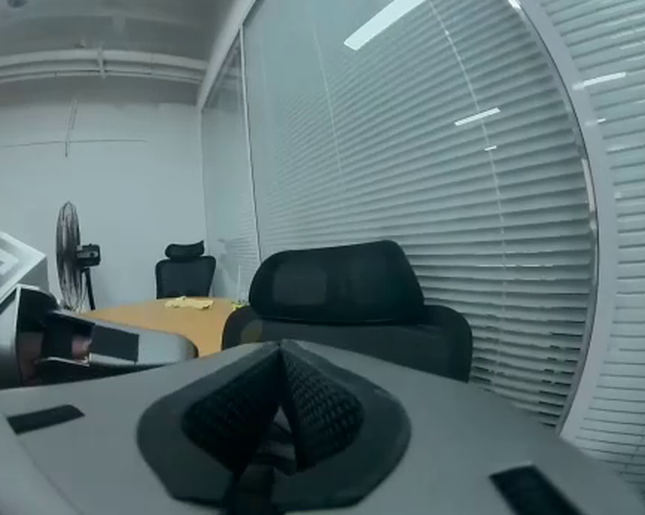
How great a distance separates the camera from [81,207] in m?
1.207

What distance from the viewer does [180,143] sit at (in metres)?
1.660

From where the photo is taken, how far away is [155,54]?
106.9 cm

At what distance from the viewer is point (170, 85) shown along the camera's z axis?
1553 millimetres

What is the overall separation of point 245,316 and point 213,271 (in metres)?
1.160

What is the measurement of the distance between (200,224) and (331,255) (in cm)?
171.3

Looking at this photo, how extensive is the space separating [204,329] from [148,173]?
168.8 centimetres

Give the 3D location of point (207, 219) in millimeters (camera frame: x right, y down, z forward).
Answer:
(-944, -303, 1686)

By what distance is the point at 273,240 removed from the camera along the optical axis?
0.915m

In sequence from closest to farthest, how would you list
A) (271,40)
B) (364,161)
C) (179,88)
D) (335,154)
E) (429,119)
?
(429,119) → (364,161) → (335,154) → (271,40) → (179,88)

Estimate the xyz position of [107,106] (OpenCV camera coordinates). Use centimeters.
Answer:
(-195.4, -136.6, 122.1)

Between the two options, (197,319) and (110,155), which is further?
(110,155)

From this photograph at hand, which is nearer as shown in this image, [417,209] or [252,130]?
[417,209]

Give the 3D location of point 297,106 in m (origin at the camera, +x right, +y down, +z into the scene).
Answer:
(-0.075, -0.525, 0.677)

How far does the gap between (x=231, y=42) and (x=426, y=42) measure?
53.09 inches

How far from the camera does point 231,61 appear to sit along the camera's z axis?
1.033 meters

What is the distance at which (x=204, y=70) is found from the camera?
1.405 meters

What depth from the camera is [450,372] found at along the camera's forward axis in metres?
0.368

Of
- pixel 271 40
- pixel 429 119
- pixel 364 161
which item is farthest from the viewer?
pixel 271 40

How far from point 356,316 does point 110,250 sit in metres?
2.032

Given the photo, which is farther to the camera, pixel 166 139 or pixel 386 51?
pixel 166 139

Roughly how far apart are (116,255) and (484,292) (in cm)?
223.8

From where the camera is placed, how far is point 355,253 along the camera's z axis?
18.90 inches
